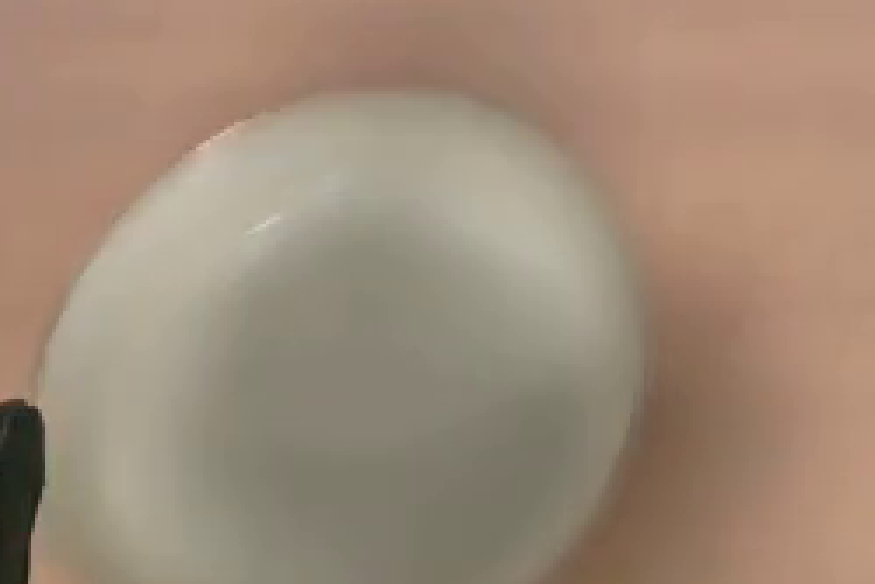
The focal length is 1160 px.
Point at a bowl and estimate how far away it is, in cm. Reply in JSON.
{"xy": [348, 354], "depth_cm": 27.5}
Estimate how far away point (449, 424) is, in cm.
26.1
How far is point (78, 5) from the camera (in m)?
0.35
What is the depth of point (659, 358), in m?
0.26
